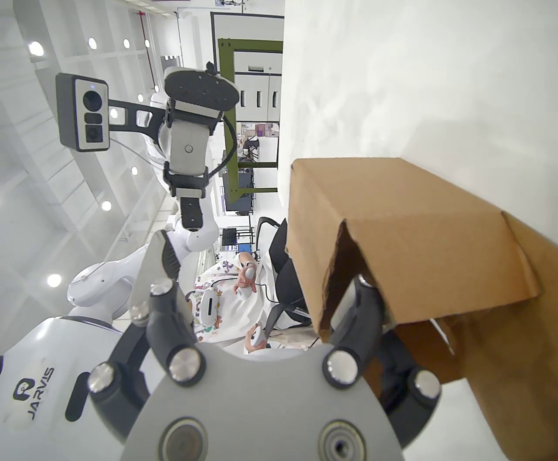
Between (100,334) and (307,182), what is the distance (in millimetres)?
498

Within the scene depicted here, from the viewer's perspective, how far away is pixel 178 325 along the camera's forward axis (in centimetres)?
7.0

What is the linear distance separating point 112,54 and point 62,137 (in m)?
6.96

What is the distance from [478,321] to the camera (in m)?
0.10

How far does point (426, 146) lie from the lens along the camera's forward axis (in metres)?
0.13

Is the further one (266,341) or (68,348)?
(266,341)

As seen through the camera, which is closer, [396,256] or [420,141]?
[396,256]

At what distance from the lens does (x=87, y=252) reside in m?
4.12

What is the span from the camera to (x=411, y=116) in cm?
13.4

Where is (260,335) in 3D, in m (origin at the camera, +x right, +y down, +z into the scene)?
(-0.058, 0.456, 0.813)

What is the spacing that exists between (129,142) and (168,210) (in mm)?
1996

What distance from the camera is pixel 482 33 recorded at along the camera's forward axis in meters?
0.08

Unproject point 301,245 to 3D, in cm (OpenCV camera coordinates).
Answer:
(1.7, 1.6, 13.4)

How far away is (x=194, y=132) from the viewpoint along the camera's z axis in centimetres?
20.9

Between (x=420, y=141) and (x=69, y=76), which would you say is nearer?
(x=420, y=141)

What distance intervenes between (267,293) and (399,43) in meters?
0.88

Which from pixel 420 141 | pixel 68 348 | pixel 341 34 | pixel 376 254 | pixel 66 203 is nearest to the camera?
pixel 376 254

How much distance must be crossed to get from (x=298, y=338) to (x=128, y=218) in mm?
5806

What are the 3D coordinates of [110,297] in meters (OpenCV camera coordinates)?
(-0.393, 0.185, 0.477)

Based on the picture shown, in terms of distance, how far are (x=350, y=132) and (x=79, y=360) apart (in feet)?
1.73

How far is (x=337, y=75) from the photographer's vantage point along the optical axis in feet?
0.74

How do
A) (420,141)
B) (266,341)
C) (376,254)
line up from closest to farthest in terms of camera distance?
(376,254), (420,141), (266,341)

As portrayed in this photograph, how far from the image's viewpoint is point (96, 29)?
4.07m
